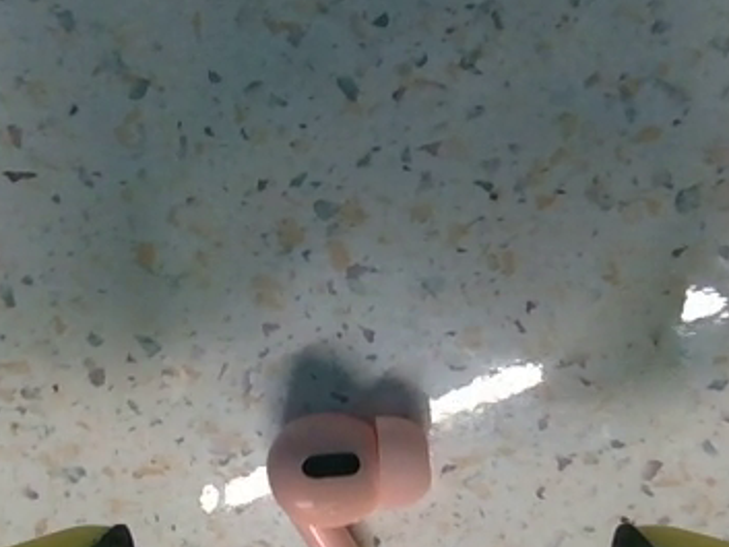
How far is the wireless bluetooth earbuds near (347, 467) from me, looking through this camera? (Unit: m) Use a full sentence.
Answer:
The wireless bluetooth earbuds near (347, 467) has a depth from the camera of 0.105 metres.
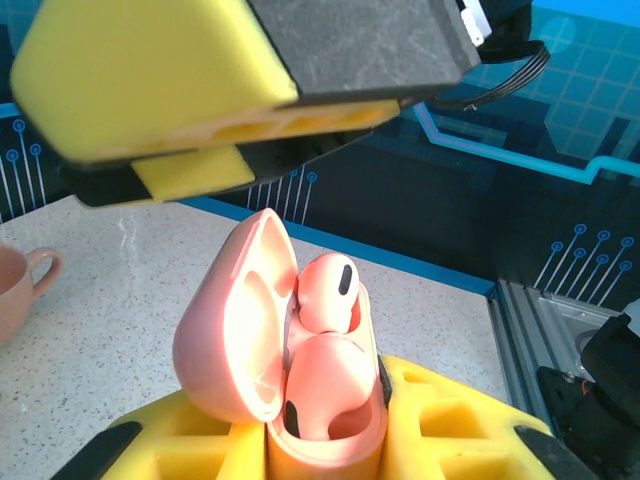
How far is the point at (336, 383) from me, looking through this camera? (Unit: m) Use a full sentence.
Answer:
The point at (336, 383) has a depth from the camera of 0.064 metres.
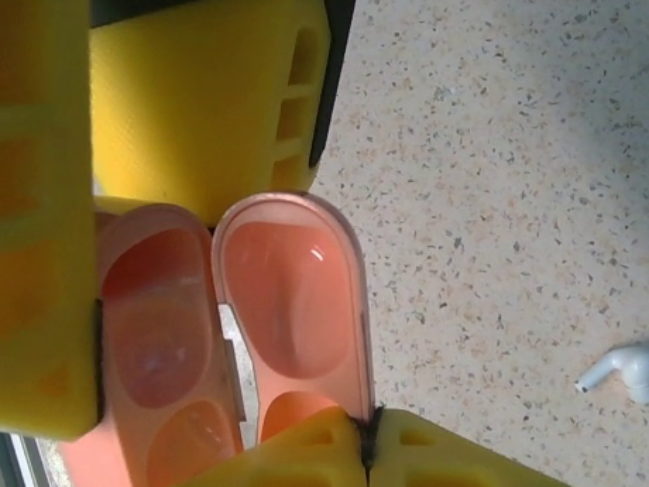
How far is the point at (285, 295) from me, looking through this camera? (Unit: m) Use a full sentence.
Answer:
The point at (285, 295) has a depth from the camera of 0.088 metres.
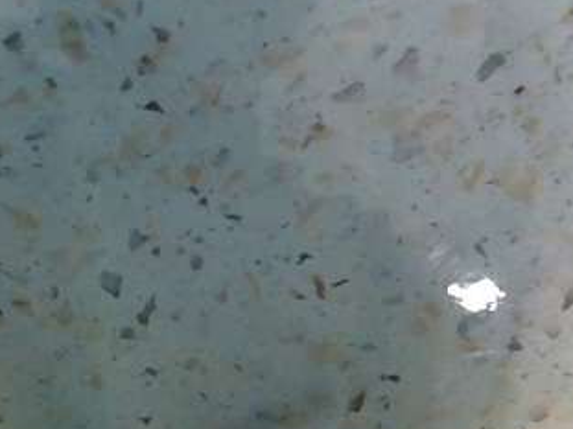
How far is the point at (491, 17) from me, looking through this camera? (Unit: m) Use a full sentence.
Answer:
The point at (491, 17) has a depth from the camera of 0.079 metres.
